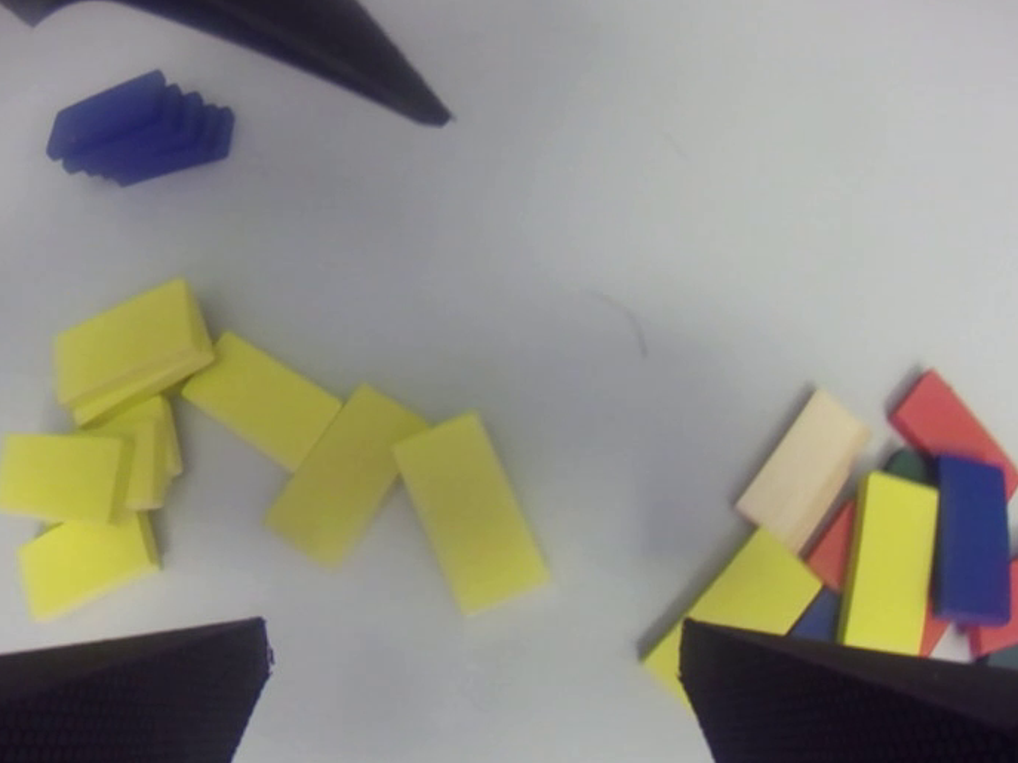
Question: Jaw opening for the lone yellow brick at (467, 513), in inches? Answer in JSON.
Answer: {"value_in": 0.8}

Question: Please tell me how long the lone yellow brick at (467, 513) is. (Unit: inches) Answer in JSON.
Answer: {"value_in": 1.6}

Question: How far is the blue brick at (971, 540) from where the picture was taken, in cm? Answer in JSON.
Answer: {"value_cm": 12.9}

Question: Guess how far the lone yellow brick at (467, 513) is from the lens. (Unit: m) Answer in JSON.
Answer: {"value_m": 0.150}

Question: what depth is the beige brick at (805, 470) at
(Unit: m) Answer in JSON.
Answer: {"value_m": 0.149}

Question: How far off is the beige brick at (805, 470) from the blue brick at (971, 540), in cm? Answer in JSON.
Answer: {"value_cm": 4.6}

